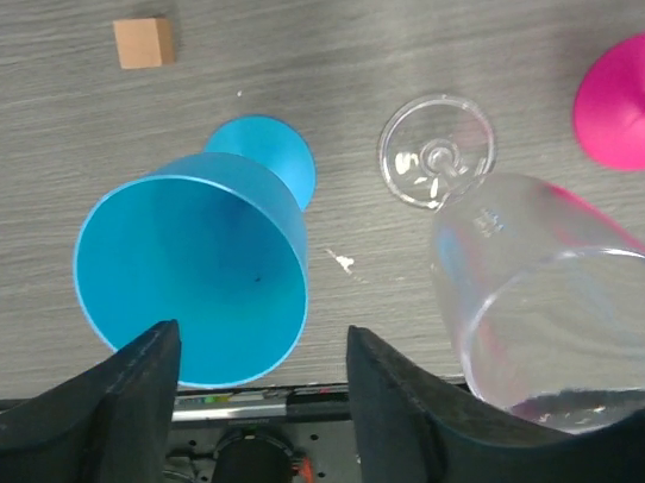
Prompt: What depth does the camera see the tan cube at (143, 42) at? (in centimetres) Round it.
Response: Somewhere near 28 centimetres.

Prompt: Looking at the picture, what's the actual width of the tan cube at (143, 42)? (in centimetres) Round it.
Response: Looks like 3 centimetres.

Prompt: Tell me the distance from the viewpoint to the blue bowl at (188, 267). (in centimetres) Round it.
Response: Roughly 24 centimetres from the viewpoint.

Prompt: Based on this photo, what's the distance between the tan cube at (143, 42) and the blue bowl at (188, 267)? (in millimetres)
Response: It comes to 132 millimetres.

